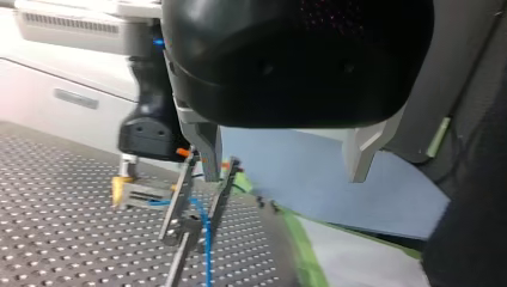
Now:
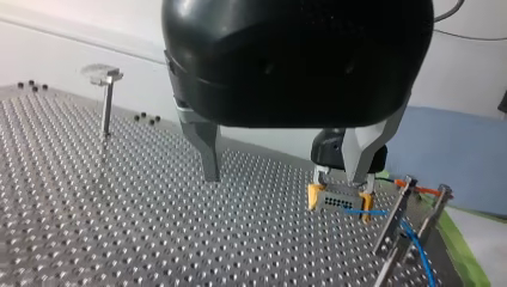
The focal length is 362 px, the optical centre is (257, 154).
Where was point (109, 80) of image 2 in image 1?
out of view
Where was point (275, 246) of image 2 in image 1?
[87, 257]
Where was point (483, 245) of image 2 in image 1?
[330, 253]
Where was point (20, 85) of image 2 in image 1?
out of view
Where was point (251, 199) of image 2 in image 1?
[76, 206]
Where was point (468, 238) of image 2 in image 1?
[317, 247]
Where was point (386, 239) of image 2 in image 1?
[173, 222]
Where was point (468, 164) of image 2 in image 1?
[327, 181]
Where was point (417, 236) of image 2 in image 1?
[209, 216]
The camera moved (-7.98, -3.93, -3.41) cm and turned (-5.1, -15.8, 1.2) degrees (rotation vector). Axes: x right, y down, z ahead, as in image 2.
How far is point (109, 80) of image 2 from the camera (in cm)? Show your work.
In image 1: out of view, so can't triangulate
Depth: about 52.3 cm
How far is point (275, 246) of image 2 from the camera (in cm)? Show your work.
In image 1: (87, 257)
Lens distortion: small
With the camera's turn undone = (87, 257) rotated by (5.1, 15.8, -1.2) degrees = (201, 218)
Parallax in x = 201 - 275 = -74 px
Pixels from centre = 201 - 257 = -56 px
Depth = (focal length * move right - pixels from centre * move ahead) / parallax = (362 * (-7.98) - (-56) * (-3.41)) / (-74) = (-2888.76 - 190.96) / (-74) = -3079.72 / (-74) = 41.6 cm
